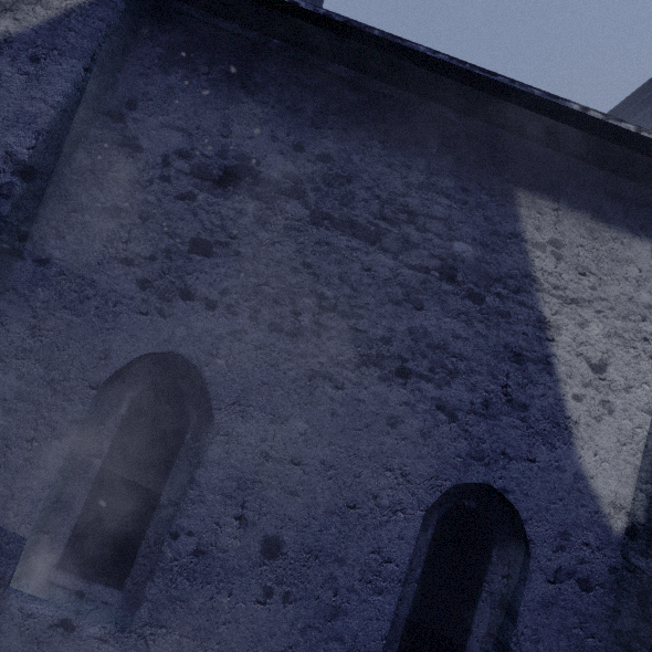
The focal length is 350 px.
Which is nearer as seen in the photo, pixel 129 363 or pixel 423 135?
pixel 129 363

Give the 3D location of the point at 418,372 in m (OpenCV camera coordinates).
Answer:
(0.80, 0.41, 3.13)

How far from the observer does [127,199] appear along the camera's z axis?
3103 millimetres

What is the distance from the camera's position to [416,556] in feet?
10.2

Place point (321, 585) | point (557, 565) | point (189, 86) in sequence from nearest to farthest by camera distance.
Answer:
point (321, 585) < point (557, 565) < point (189, 86)

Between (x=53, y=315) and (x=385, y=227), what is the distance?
117 inches

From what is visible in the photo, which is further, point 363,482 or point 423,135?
point 423,135

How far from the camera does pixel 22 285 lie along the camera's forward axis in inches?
115

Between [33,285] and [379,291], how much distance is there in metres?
2.97

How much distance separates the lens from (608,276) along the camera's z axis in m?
3.42

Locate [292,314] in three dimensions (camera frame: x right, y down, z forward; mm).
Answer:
(-301, -101, 3099)

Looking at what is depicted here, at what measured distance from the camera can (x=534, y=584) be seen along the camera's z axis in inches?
117

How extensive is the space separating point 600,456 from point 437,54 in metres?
3.68

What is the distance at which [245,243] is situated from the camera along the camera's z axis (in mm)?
3145

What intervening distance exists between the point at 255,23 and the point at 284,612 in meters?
5.14

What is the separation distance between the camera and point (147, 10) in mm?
3336

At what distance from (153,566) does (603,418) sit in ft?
13.5

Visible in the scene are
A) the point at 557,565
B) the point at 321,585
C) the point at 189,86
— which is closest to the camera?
the point at 321,585

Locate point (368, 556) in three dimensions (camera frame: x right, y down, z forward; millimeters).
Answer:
(343, 1882, 2886)

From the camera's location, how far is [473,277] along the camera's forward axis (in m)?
3.30

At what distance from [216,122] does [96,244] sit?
1558mm

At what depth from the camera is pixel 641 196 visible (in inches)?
140

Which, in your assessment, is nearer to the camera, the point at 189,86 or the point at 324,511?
the point at 324,511
